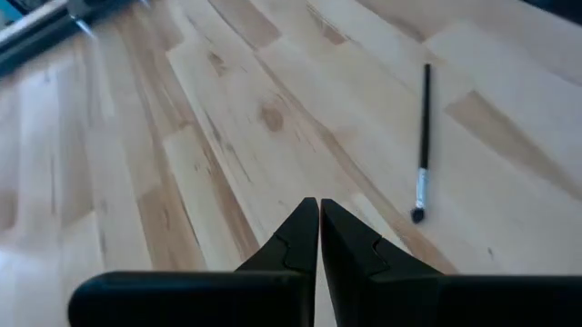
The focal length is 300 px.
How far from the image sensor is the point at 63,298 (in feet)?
0.826

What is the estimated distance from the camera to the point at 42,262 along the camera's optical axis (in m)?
0.277

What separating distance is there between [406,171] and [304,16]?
0.753 feet

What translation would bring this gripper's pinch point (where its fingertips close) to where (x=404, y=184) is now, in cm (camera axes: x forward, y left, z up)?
(10.8, -7.2, 0.5)

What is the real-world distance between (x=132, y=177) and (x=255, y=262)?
11.12 inches

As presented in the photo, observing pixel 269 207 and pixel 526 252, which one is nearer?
pixel 526 252

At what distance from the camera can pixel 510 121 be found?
218mm

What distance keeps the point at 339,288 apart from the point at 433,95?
21.9 centimetres

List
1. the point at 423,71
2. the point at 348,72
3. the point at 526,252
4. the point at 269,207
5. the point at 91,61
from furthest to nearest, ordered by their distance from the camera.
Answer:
the point at 91,61
the point at 348,72
the point at 423,71
the point at 269,207
the point at 526,252

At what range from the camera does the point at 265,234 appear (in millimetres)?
229

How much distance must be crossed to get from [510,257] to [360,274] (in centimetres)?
17.0

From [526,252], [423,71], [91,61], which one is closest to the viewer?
[526,252]

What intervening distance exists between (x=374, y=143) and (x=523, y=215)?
11.0cm

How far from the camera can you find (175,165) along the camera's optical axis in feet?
0.948

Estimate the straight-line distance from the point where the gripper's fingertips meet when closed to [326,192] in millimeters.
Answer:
124

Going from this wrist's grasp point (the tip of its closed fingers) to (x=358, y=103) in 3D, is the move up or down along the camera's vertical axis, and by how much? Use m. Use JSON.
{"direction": "up", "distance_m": 0.075}

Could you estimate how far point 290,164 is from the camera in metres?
0.253

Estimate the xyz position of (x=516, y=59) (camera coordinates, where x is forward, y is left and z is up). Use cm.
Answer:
(24.1, -18.4, 8.8)

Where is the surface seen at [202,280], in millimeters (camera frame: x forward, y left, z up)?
(36, 11, -14)

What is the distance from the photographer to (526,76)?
231 millimetres

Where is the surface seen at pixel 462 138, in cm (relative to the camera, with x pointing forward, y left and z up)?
(22.2, -12.8, 2.1)

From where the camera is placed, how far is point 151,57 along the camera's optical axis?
15.53 inches

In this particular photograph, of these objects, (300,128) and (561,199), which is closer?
(561,199)

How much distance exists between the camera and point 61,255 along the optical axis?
10.82 inches

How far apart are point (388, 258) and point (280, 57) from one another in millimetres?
295

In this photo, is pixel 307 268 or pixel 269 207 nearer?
pixel 307 268

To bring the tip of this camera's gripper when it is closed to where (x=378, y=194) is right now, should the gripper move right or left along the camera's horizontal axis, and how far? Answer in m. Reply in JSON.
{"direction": "right", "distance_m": 0.054}
